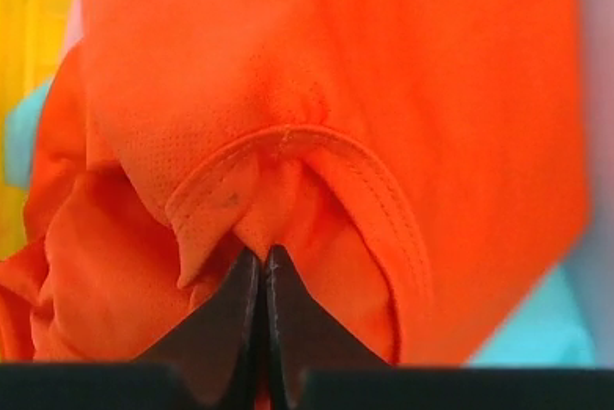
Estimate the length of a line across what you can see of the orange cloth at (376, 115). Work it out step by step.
Real size ≈ 21.7 cm
Edges: (43, 112), (580, 117)
Apparent size = sqrt((580 - 43)^2 + (117 - 112)^2) = 537 px
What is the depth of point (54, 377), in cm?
3.4
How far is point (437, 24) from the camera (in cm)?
21.1
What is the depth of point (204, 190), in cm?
13.8
